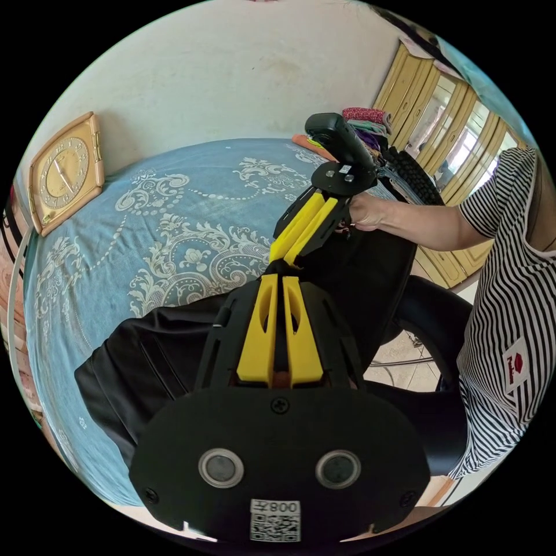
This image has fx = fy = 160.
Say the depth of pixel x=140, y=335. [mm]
Close to 170 millimeters.

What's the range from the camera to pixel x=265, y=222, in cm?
Its depth is about 38.0 centimeters.

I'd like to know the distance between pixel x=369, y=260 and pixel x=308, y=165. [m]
Around 0.581 meters, point to point.

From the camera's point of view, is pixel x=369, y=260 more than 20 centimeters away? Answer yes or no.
Yes.

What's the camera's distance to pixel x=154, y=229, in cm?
Roughly 30.1 centimeters.

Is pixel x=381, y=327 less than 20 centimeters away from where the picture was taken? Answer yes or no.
No.

